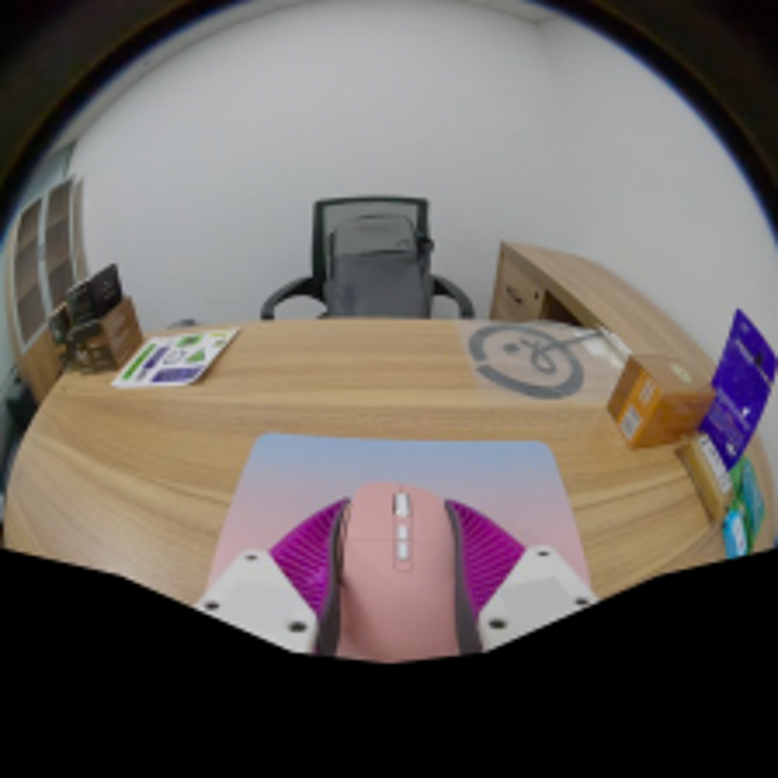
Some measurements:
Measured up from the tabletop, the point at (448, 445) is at 0.000 m.
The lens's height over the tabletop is 0.196 m.
